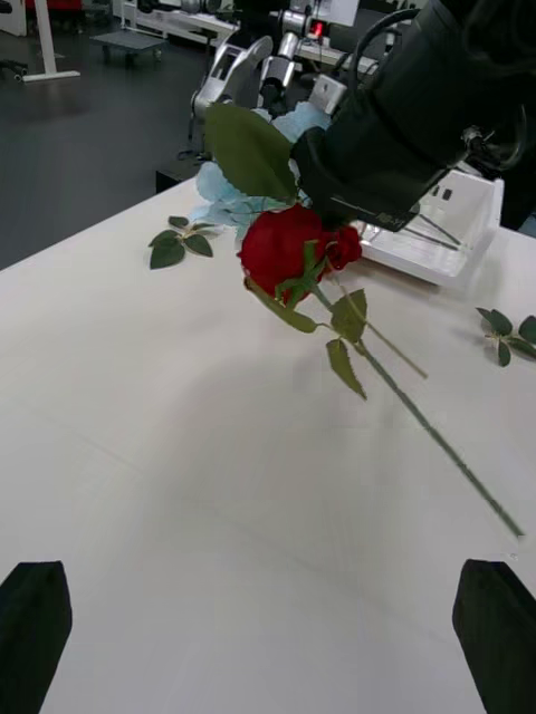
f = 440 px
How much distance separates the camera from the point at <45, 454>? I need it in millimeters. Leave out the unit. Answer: 383
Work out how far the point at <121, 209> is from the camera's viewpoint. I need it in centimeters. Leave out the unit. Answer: 239.1
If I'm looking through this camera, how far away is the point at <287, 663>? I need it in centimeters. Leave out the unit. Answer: 29.8
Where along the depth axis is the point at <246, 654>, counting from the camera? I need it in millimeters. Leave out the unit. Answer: 298
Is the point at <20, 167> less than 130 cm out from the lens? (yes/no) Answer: No
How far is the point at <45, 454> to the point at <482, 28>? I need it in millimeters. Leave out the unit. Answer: 434
